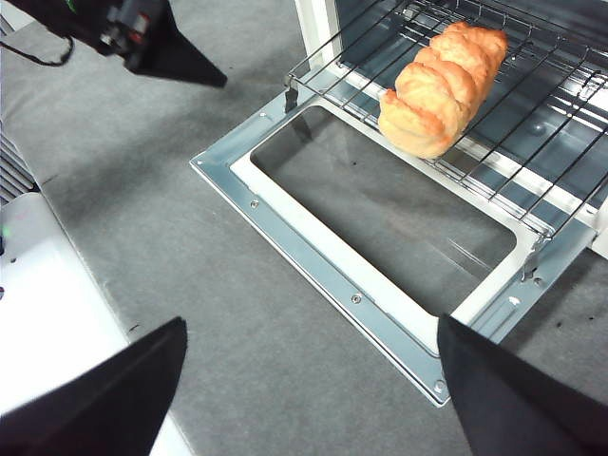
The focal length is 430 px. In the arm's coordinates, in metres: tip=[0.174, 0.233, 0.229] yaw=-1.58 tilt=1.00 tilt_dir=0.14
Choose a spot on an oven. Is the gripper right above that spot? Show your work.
Oven: pixel (406, 239)
Where the gripper would land: (376, 443)
Offset right in the image ≈ 0.038 m
Offset up in the image ≈ 0.150 m
Image right, in the arm's axes = (cos(yaw), sin(yaw)) = (cos(-1.58), sin(-1.58)) = (-0.009, -1.000)
Image up, in the arm's axes = (-sin(yaw), cos(yaw)) = (1.000, -0.009)
Move = offset right × image right + offset up × image up = 0.038 × (-0.009, -1.000) + 0.150 × (1.000, -0.009) = (0.150, -0.039) m
Target = tip + move = (0.174, 0.233) + (0.150, -0.039) = (0.324, 0.194) m
Length of the move = √(0.150² + (-0.039)²) = 0.155 m
Lined up (within 0.02 m)? 0.155 ≥ 0.02, so no
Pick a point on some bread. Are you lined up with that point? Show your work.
Bread: pixel (442, 87)
Where the gripper would land: (376, 443)
Offset right in the image ≈ 0.068 m
Offset up in the image ≈ 0.189 m
Image right, in the arm's axes = (cos(yaw), sin(yaw)) = (cos(-1.58), sin(-1.58)) = (-0.009, -1.000)
Image up, in the arm's axes = (-sin(yaw), cos(yaw)) = (1.000, -0.009)
Move = offset right × image right + offset up × image up = 0.068 × (-0.009, -1.000) + 0.189 × (1.000, -0.009) = (0.188, -0.070) m
Target = tip + move = (0.174, 0.233) + (0.188, -0.070) = (0.362, 0.163) m
Length of the move = √(0.188² + (-0.070)²) = 0.201 m
Lined up (within 0.02 m)? 0.201 ≥ 0.02, so no
